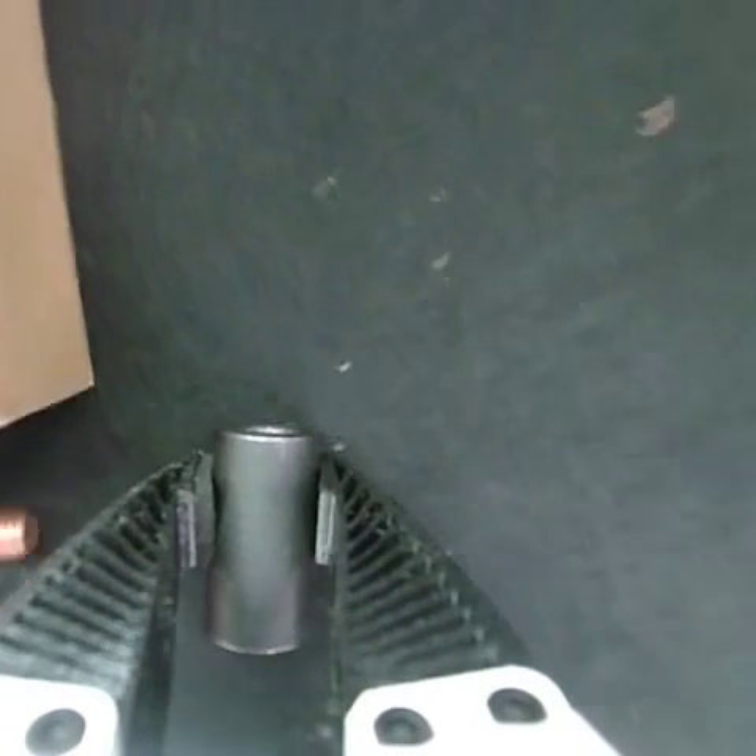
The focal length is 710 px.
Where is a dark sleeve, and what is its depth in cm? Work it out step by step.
Position in the image: (257, 534)
Endpoints: (263, 654), (266, 424)
Apparent span = √((266 - 263)² + (654 - 424)²) = 230 px
True span ≈ 4.1 cm
Distance = focal length · true span / apparent span = 710 · 4.1 / 230 = 12.7 cm
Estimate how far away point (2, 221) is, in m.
0.105
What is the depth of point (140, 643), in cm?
8.7
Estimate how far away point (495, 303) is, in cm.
12.5
